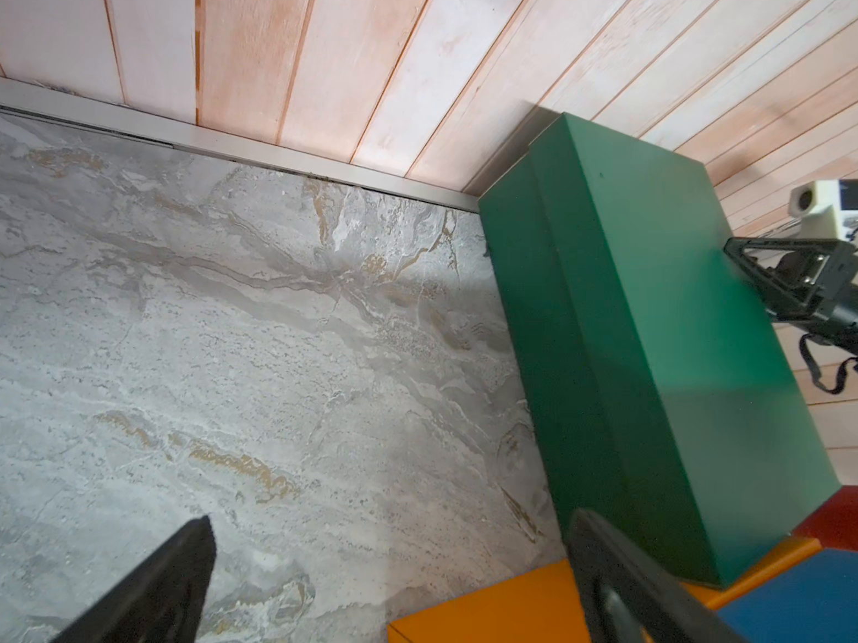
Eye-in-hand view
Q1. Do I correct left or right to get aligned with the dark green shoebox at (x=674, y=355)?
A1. right

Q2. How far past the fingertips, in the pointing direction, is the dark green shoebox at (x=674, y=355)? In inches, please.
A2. about 6.7 in

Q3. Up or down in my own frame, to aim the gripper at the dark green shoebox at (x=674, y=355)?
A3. down

